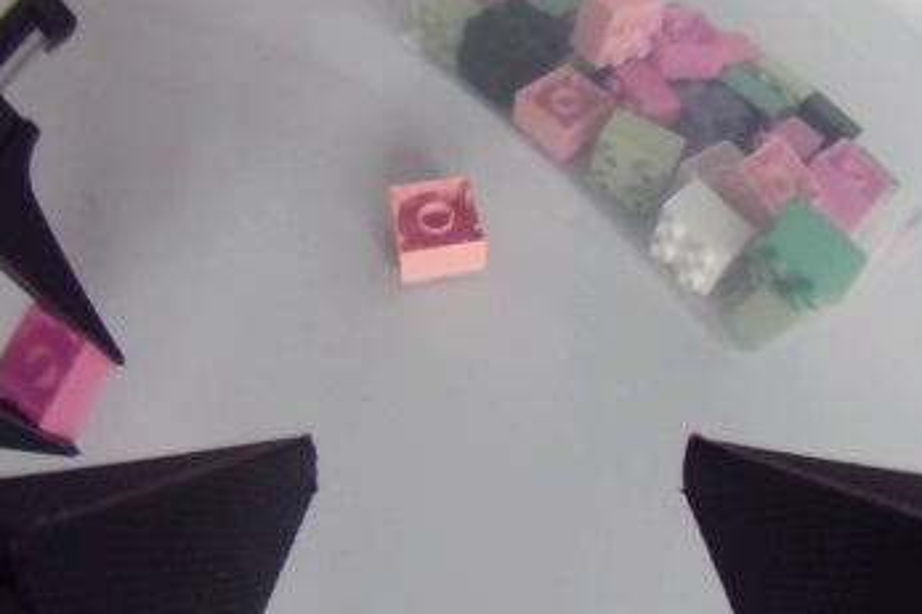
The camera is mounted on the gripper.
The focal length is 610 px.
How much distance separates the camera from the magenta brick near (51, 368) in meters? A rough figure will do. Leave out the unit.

0.14

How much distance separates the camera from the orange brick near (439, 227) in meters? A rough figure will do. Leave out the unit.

0.22

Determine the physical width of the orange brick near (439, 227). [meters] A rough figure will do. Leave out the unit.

0.03

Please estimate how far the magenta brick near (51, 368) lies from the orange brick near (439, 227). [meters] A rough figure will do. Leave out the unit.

0.14

